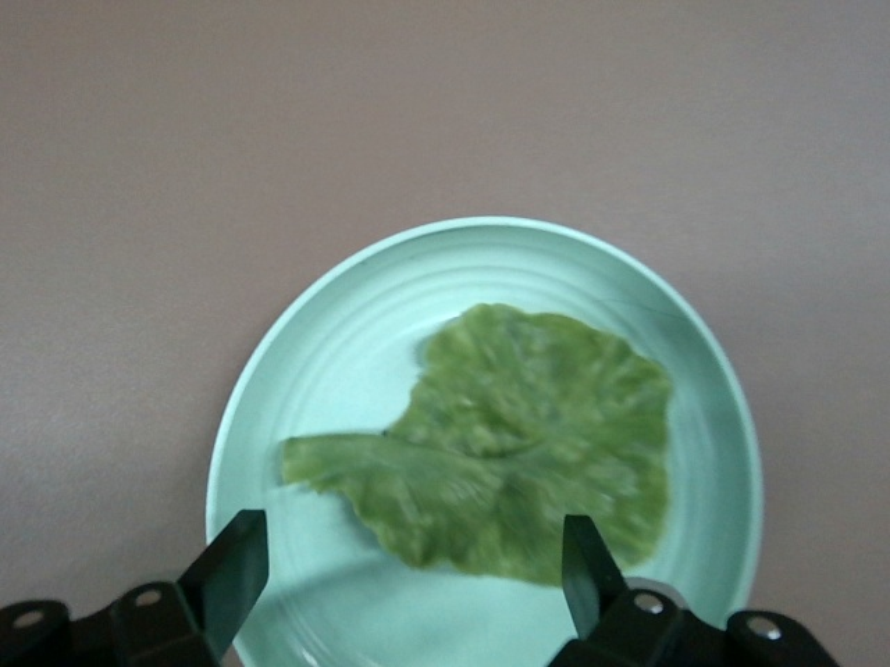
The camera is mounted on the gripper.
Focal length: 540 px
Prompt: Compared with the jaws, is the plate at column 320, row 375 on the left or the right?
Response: Left!

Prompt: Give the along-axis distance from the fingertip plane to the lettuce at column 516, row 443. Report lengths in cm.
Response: That'd be 3.9 centimeters.

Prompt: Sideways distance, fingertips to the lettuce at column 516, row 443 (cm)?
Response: 3.5 centimeters right, approximately.

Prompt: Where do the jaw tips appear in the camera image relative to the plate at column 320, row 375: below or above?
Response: In the camera image, the jaw tips are below the plate at column 320, row 375.

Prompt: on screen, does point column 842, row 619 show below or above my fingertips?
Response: In the camera image, point column 842, row 619 is below the fingertips.

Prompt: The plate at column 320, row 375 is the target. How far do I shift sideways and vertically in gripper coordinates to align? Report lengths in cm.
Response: It's 3.5 centimeters left and 4.7 centimeters up in the gripper's frame.

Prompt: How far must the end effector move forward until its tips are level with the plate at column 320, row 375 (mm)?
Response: The plate at column 320, row 375: 30 millimeters.

